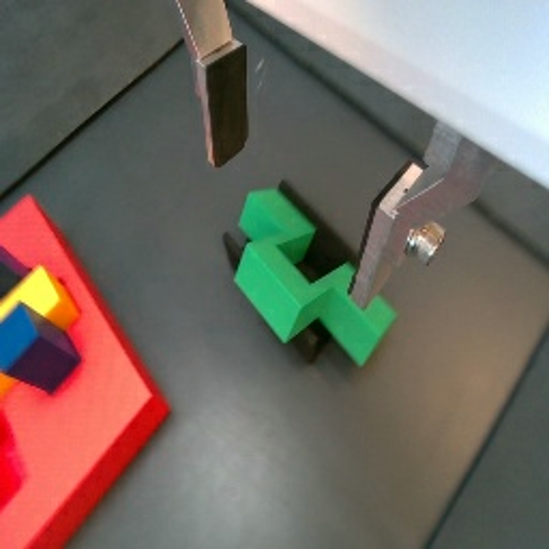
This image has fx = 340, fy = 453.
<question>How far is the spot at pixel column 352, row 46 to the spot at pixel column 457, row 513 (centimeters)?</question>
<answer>30.1 centimeters</answer>
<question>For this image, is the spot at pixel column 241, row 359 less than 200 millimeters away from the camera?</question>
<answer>No</answer>
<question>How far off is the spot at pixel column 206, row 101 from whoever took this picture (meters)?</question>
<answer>0.144 meters</answer>
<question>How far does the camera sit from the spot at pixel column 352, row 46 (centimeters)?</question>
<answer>7.2 centimeters</answer>
